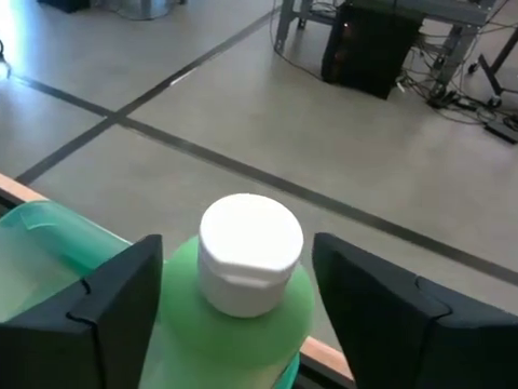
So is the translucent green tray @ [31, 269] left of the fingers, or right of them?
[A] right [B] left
[B] left
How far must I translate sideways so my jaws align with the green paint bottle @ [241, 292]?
0.003 meters to the left.
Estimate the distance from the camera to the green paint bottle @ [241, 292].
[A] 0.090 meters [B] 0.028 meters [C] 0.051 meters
[A] 0.090 meters
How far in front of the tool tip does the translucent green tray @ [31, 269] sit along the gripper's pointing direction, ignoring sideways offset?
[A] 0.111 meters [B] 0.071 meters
[A] 0.111 meters
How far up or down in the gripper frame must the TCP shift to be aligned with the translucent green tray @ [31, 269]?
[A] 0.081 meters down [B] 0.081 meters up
[A] 0.081 meters down
